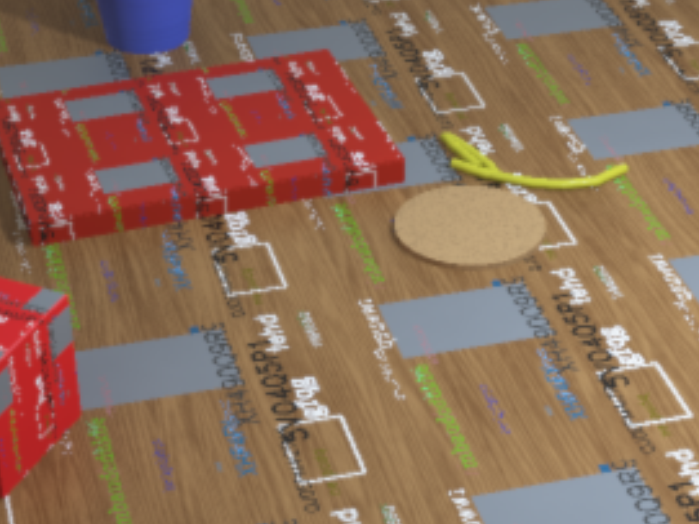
viewer distance to the book at (189,145):
117 centimeters
the point at (259,42) camera distance:
132 centimeters
foreground pick, the point at (282,233) vs the point at (24,305):
the point at (24,305)
real distance the point at (24,305) to the book at (189,145):
27 centimeters
the point at (68,192) range from camera:
112 centimeters
the coaster at (470,228) to the point at (282,233) dist:
11 centimeters
